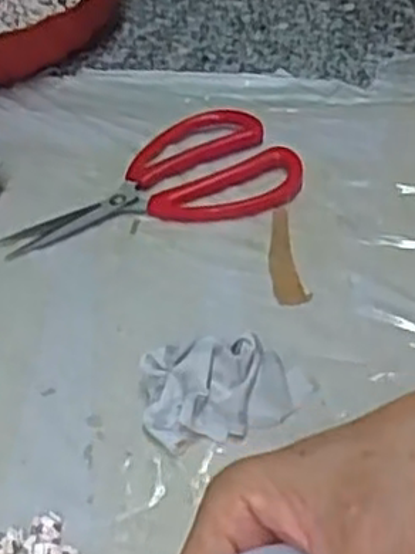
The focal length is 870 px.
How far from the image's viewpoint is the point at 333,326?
40.0 centimetres

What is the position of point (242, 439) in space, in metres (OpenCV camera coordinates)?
(0.014, 0.067, 0.354)

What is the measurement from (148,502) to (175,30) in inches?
17.12

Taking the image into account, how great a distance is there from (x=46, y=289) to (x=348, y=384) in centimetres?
16.4

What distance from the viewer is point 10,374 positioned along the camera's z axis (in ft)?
1.31

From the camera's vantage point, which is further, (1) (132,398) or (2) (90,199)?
(2) (90,199)

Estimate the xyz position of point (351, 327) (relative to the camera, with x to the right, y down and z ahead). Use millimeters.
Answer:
(66, 23, 399)

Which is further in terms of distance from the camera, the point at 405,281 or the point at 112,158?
the point at 112,158

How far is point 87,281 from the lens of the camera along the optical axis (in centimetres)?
44.3

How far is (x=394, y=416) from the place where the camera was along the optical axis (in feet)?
0.83

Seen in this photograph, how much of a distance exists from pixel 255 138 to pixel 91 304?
15.6 centimetres

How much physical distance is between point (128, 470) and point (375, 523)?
5.82 inches

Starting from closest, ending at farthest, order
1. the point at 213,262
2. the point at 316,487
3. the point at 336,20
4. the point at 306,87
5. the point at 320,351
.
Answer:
the point at 316,487, the point at 320,351, the point at 213,262, the point at 306,87, the point at 336,20

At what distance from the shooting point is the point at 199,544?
9.56 inches

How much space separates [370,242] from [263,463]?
8.41 inches

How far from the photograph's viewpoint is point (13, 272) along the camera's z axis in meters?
0.46

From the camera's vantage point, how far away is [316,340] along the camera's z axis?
393mm

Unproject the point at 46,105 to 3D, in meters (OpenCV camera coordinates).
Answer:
(-0.110, -0.116, 0.593)

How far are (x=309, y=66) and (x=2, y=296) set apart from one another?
291mm

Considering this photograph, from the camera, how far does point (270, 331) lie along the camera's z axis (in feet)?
1.30

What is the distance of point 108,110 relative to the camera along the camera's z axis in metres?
0.58

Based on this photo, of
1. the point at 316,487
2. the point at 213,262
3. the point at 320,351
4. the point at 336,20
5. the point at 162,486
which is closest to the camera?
the point at 316,487

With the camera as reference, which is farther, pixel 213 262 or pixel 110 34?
pixel 110 34
